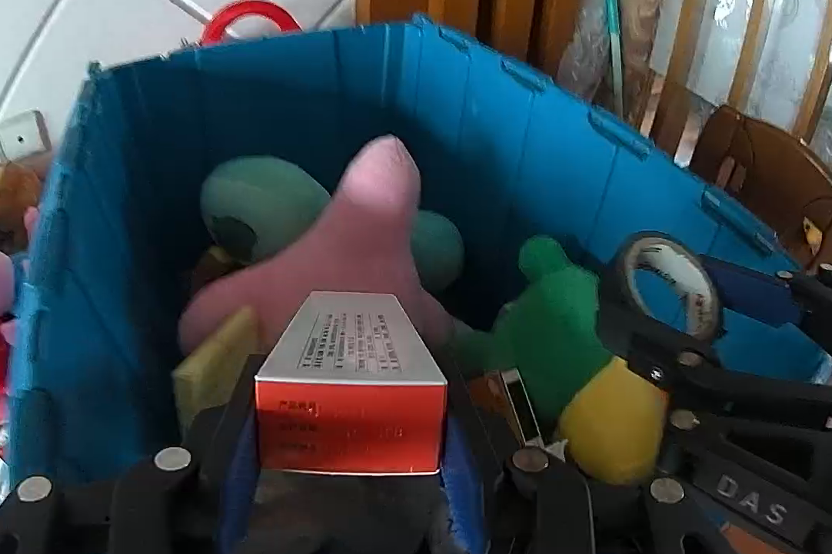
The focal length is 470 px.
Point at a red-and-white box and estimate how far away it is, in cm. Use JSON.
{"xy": [349, 389], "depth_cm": 9.7}
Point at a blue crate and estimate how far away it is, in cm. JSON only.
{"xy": [511, 157], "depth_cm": 43.1}
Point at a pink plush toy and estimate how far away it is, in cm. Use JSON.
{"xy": [357, 247], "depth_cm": 33.9}
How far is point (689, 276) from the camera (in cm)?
15.9
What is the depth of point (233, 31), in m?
0.703
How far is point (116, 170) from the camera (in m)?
0.380
